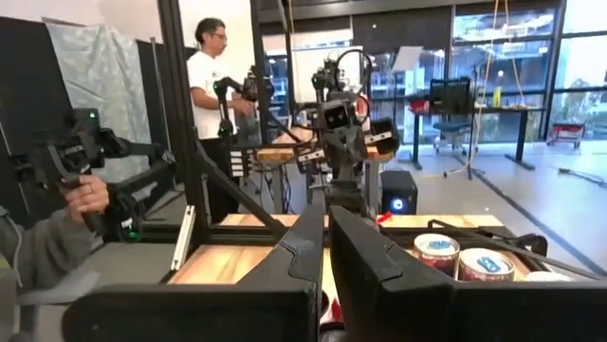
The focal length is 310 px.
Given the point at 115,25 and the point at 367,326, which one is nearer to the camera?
the point at 367,326

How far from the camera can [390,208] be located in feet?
7.087

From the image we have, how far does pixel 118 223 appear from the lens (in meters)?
0.825

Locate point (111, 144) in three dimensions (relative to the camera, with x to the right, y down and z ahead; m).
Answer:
(-0.487, -0.064, 0.787)

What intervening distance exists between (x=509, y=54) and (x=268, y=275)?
5312 mm

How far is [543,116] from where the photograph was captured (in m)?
4.290

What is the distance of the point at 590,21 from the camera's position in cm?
393.4

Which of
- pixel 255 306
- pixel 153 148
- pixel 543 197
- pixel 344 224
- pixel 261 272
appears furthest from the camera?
pixel 543 197

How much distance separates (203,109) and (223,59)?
0.651 m

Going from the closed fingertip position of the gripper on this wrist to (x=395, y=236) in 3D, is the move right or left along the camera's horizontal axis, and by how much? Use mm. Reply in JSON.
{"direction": "right", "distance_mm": 221}

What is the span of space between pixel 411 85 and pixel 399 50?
507mm

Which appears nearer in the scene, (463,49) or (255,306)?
(255,306)

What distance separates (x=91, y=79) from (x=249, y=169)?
66.54 inches

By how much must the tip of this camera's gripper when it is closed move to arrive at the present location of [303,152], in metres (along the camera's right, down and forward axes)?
(-0.004, -0.052, 0.488)

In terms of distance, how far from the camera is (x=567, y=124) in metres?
4.255

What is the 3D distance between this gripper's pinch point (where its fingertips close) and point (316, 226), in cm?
2.5

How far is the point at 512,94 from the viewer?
169.57 inches

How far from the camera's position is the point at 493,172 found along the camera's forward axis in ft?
12.704

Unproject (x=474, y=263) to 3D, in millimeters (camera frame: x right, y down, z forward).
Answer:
(191, 103, 336)

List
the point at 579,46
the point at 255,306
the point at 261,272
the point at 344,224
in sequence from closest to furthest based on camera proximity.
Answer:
the point at 255,306, the point at 261,272, the point at 344,224, the point at 579,46

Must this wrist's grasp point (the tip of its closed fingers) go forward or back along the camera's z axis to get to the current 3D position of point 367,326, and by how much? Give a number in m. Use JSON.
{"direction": "back", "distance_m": 0.044}

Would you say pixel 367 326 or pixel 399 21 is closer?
pixel 367 326

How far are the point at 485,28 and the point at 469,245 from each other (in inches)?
181.63

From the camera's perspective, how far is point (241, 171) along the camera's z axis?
84.89 inches

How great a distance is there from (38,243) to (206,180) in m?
0.388

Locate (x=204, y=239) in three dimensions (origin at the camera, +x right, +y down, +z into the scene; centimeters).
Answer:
(-24.6, 17.8, 78.4)

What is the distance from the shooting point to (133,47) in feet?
10.247
